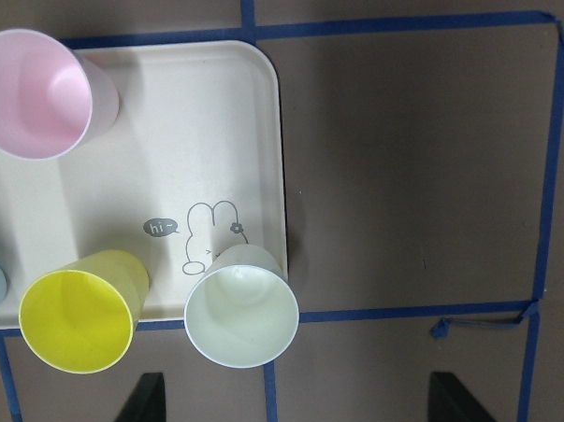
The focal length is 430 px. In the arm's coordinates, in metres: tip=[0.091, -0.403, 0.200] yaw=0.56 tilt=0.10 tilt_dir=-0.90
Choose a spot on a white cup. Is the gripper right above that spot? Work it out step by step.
White cup: pixel (240, 313)
Spot straight below the gripper: (280, 243)
Offset right in the picture: about -0.035 m
Offset up in the picture: about -0.056 m
Picture right, in the arm's axes = (cos(yaw), sin(yaw)) = (cos(0.56), sin(0.56)) = (0.847, 0.531)
Picture up, in the arm's axes = (-sin(yaw), cos(yaw)) = (-0.531, 0.847)
Move = offset right * picture right + offset up * picture up = -0.035 * (0.847, 0.531) + (-0.056) * (-0.531, 0.847) = (0.000, -0.066) m
Goal = tip + move = (0.091, -0.403) + (0.000, -0.066) = (0.091, -0.469) m
Distance to move = sqrt(0.000^2 + (-0.066)^2) = 0.066 m
Lined up (within 0.02 m)? 0.066 >= 0.02, so no
